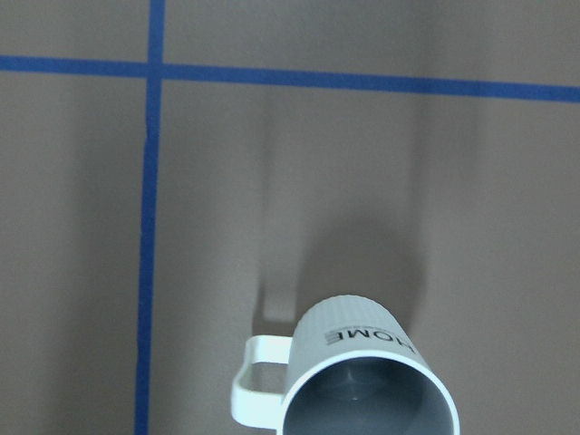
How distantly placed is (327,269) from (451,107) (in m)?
0.13

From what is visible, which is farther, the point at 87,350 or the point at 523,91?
the point at 87,350

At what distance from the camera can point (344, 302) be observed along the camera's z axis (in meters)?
0.27

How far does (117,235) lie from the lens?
287 mm

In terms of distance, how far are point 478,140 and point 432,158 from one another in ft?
0.10

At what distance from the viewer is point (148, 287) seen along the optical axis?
0.29m

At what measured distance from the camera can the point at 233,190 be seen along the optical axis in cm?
28.1

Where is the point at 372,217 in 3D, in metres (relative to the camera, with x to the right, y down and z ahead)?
(0.055, 0.001, 0.280)

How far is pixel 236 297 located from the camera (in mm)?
289

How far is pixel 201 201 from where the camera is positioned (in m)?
0.28

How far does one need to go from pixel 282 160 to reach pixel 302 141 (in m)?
0.02

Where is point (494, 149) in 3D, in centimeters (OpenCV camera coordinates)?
(13.2, -4.4, 27.2)

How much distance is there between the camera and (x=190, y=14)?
0.27 metres

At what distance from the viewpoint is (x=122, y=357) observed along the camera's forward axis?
0.971 ft

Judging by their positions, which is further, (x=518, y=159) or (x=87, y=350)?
(x=87, y=350)

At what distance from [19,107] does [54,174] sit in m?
0.05

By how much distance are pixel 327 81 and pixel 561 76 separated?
5.86 inches

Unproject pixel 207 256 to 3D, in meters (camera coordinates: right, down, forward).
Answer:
(-0.057, 0.027, 0.286)

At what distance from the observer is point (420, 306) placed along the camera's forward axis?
0.935ft

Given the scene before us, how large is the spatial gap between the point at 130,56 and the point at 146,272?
144 millimetres

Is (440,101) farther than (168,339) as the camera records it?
No
